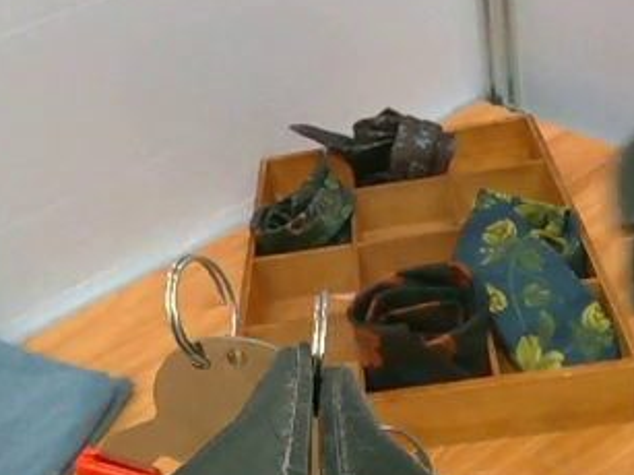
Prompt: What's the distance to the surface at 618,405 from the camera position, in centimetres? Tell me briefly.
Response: The camera is separated from the surface at 618,405 by 49 centimetres.

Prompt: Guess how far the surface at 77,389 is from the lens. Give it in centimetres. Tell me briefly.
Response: From the lens, the surface at 77,389 is about 58 centimetres away.

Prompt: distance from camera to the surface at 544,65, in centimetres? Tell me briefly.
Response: The surface at 544,65 sits 88 centimetres from the camera.

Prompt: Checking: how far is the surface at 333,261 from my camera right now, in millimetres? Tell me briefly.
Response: The surface at 333,261 lies at roughly 640 millimetres from the camera.

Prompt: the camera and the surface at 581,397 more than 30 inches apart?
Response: nope

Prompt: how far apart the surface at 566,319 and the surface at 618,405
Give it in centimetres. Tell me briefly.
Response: The distance from the surface at 566,319 to the surface at 618,405 is 7 centimetres.

